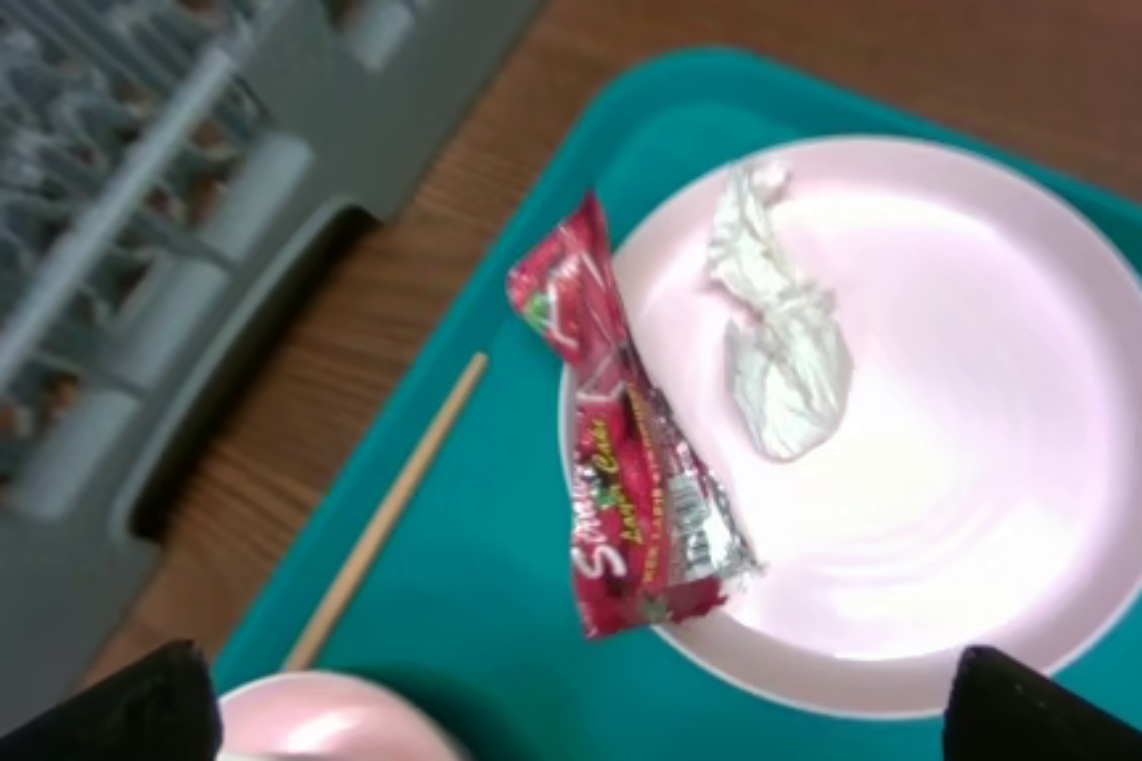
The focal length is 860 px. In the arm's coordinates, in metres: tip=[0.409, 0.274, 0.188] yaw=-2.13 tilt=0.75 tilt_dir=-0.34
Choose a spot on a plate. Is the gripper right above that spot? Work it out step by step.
Plate: at (323, 720)
Going straight down, the gripper lands at: (694, 664)
Gap right in the picture ≈ -0.109 m
Gap up in the picture ≈ -0.016 m
Picture right, in the arm's axes = (cos(yaw), sin(yaw)) = (cos(-2.13), sin(-2.13)) = (-0.531, -0.848)
Picture up, in the arm's axes = (-sin(yaw), cos(yaw)) = (0.848, -0.531)
Move = gap right * picture right + gap up * picture up = -0.109 * (-0.531, -0.848) + (-0.016) * (0.848, -0.531) = (0.044, 0.101) m
New position = tip + move = (0.409, 0.274) + (0.044, 0.101) = (0.453, 0.375) m
Length of the move = sqrt(0.044^2 + 0.101^2) = 0.110 m
Lined up (within 0.02 m)? 0.110 >= 0.02, so no
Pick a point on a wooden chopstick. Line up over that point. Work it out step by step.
Wooden chopstick: at (392, 503)
Going straight down, the gripper lands at: (694, 664)
Gap right in the picture ≈ -0.108 m
Gap up in the picture ≈ 0.054 m
Picture right, in the arm's axes = (cos(yaw), sin(yaw)) = (cos(-2.13), sin(-2.13)) = (-0.531, -0.848)
Picture up, in the arm's axes = (-sin(yaw), cos(yaw)) = (0.848, -0.531)
Move = gap right * picture right + gap up * picture up = -0.108 * (-0.531, -0.848) + 0.054 * (0.848, -0.531) = (0.103, 0.063) m
New position = tip + move = (0.409, 0.274) + (0.103, 0.063) = (0.512, 0.337) m
Length of the move = sqrt(0.103^2 + 0.063^2) = 0.121 m
Lined up already (within 0.02 m)? 0.121 >= 0.02, so no
